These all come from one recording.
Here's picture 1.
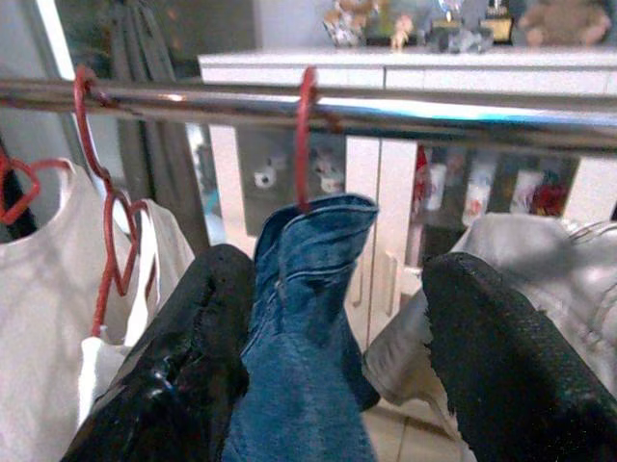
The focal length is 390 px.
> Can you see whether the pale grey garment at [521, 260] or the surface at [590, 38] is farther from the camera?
surface at [590, 38]
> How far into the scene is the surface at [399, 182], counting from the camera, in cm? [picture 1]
70.6
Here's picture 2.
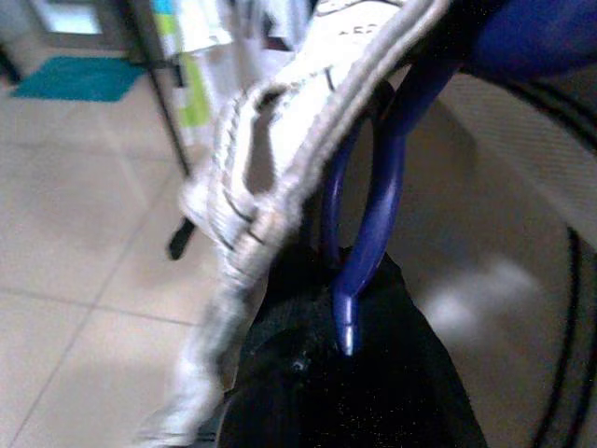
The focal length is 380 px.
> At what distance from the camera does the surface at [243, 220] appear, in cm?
6.9
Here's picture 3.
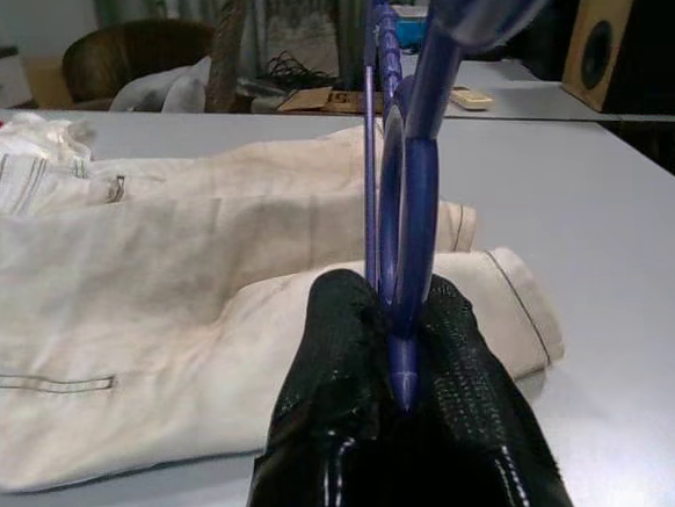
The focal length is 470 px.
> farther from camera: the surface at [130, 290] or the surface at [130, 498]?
surface at [130, 290]
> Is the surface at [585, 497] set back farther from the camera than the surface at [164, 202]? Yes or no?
no
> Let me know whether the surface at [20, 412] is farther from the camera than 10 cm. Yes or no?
yes
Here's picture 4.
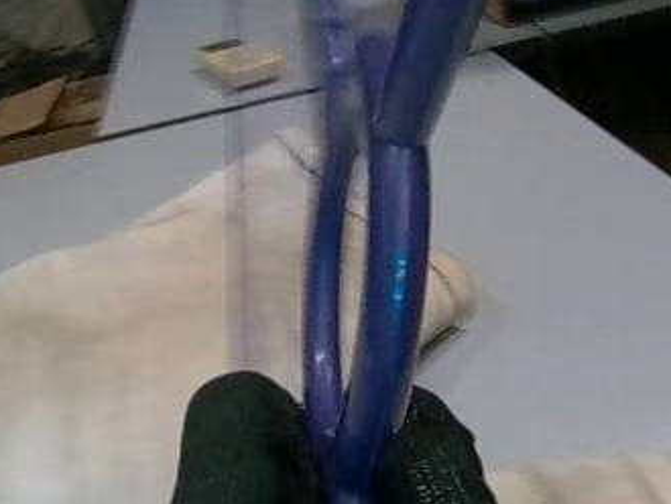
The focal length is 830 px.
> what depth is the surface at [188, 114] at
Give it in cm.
67.7
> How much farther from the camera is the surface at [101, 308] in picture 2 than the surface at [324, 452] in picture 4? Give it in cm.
80.1
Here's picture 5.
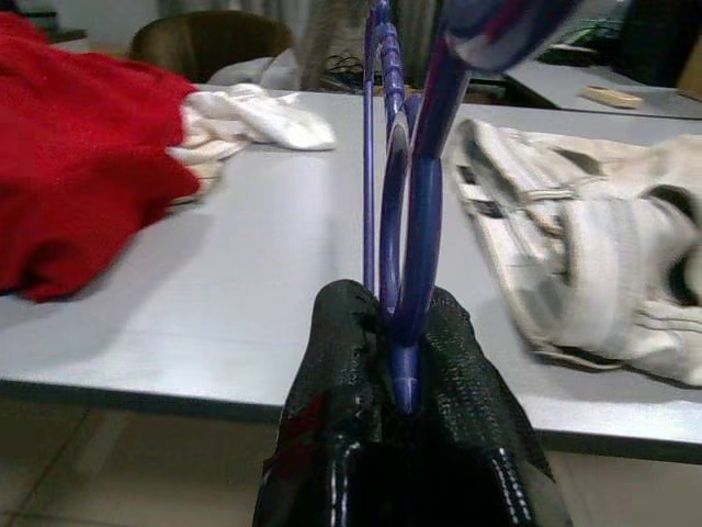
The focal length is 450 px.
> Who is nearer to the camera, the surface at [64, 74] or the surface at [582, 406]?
surface at [582, 406]
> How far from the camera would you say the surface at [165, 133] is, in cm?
34.2
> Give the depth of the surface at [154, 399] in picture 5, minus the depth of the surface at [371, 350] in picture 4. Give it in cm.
15.2
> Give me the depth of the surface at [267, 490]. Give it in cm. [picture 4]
6.7
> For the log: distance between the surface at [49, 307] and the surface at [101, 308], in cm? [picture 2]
12.0
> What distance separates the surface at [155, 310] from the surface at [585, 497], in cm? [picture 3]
26.5
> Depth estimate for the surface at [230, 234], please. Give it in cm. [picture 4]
41.2
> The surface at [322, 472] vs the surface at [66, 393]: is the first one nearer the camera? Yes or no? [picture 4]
yes
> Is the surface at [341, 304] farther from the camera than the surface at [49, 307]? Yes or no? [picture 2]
no
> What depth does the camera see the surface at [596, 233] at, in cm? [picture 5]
24.5
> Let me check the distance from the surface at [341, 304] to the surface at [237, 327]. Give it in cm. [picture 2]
2.4
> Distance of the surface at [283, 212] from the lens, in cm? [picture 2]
6.3
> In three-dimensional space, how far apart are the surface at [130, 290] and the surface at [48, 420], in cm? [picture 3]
9.2
